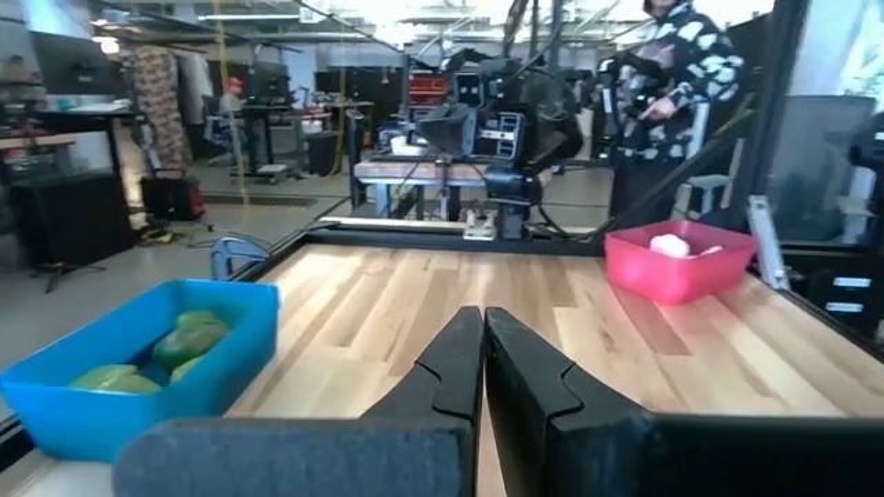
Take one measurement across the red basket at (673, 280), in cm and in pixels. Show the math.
Actual size ≈ 17.9 cm
Opposite edges: (607, 262), (747, 262)
Apparent size = 747 - 607 = 140 px
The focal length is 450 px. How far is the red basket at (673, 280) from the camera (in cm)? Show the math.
Depth = focal length × actual size / apparent size = 450 × 17.9 / 140 = 57.5 cm
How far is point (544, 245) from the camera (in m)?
0.75
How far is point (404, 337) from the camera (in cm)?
48.6
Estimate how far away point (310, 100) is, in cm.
490.3
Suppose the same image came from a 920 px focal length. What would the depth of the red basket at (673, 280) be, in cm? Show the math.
Depth = focal length × actual size / apparent size = 920 × 17.9 / 140 = 117.6 cm
